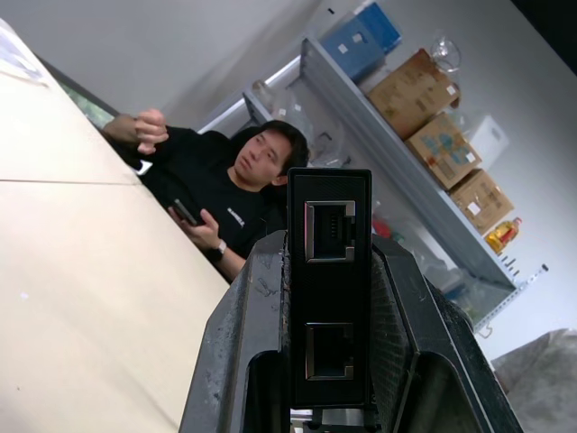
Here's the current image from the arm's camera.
Question: Tell me the distance from the viewpoint to the surface at 121,391. Answer in a sentence.
Answer: The estimated depth of the surface at 121,391 from the camera is 22.9 centimetres.

Question: Find the seated person and give the pixel.
Answer: 239,193

Question: Give the pixel coordinates of any box.
Answer: 329,289

